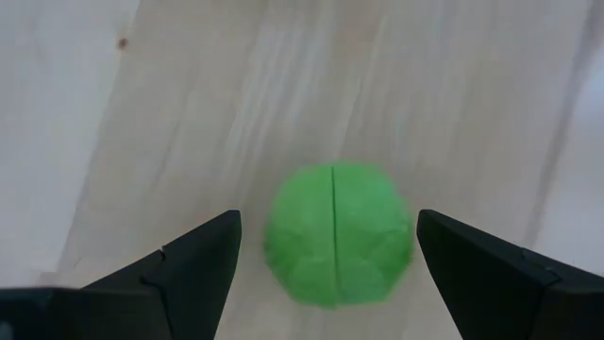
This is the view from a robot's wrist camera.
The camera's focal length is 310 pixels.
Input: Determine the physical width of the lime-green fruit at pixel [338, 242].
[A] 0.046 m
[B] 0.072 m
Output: [A] 0.046 m
